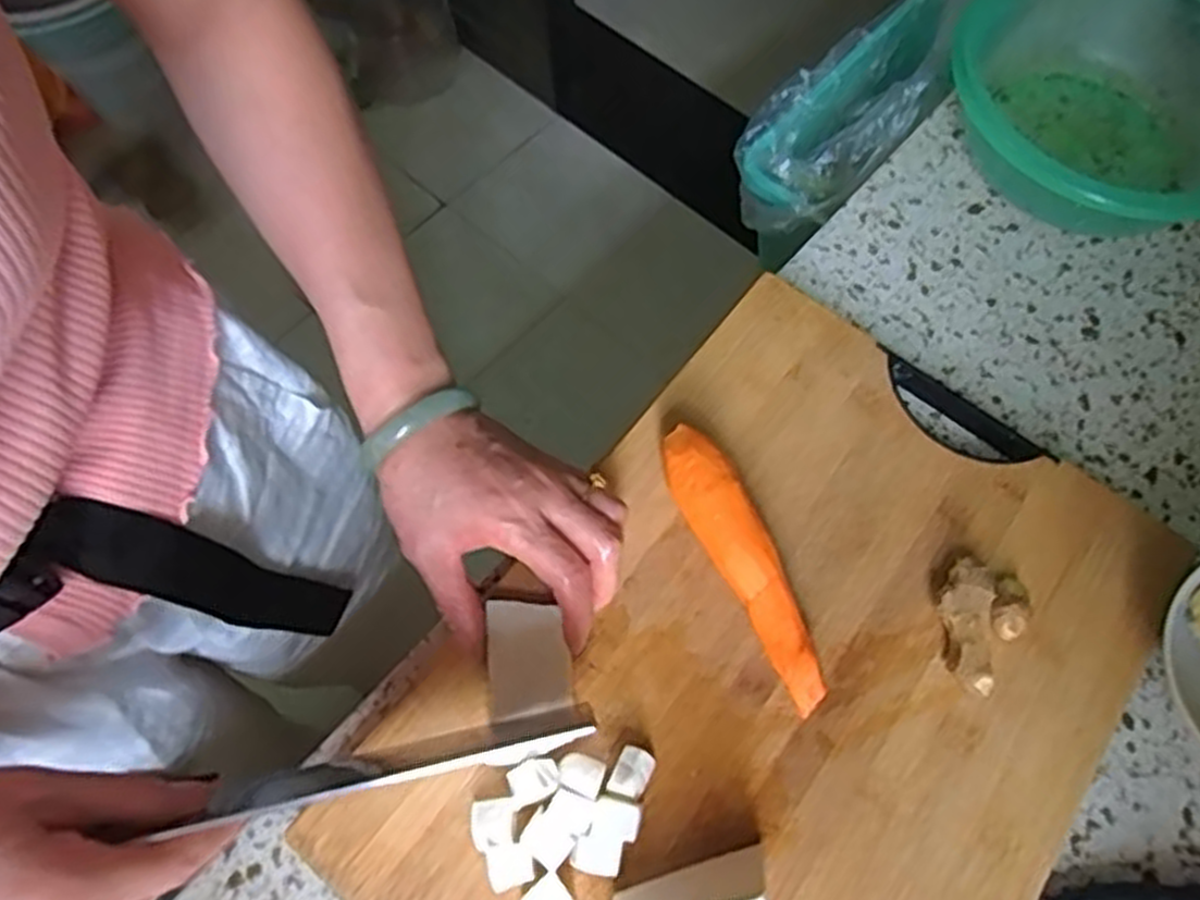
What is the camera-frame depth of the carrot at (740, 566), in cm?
43.6
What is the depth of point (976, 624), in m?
0.42
